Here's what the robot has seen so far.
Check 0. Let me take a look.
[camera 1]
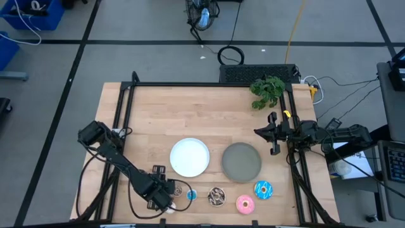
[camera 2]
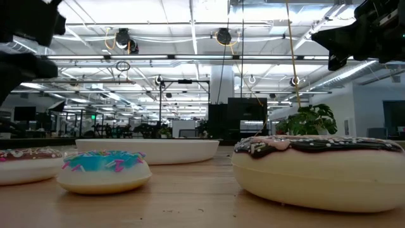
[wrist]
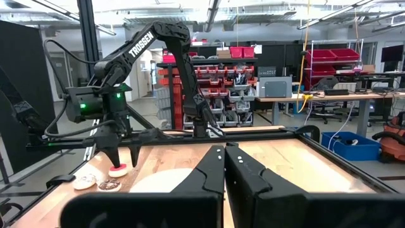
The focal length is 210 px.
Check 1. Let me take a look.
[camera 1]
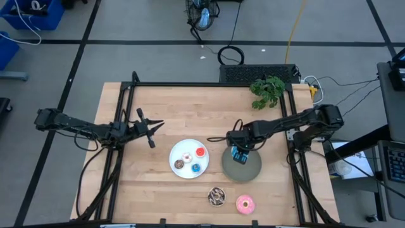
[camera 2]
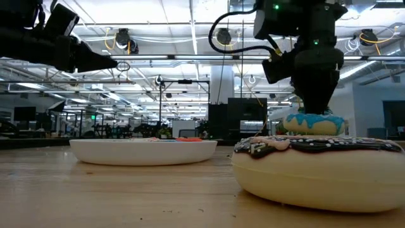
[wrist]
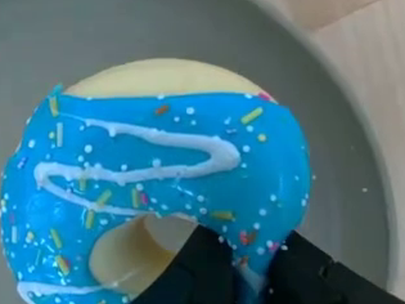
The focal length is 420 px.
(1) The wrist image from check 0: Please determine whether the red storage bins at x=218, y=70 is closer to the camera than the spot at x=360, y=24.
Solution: yes
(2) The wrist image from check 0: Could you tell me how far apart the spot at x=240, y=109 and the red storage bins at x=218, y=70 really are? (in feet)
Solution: Roughly 1.6 feet in a straight line.
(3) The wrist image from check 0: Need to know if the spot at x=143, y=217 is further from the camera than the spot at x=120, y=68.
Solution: no
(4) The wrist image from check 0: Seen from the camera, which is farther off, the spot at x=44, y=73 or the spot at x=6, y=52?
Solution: Looks like the spot at x=44, y=73.
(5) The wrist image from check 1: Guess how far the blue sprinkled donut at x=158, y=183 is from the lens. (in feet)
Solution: About 0.3 feet from the camera.
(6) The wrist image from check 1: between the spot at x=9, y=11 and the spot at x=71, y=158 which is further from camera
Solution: I think the spot at x=9, y=11.
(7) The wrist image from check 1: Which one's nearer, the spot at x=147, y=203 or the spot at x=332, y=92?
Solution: The nearer one is the spot at x=147, y=203.
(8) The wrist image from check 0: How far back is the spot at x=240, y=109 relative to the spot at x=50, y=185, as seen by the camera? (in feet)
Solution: Around 5.7 feet deeper.
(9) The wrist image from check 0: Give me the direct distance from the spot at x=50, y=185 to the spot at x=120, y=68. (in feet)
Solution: approx 1.2 feet
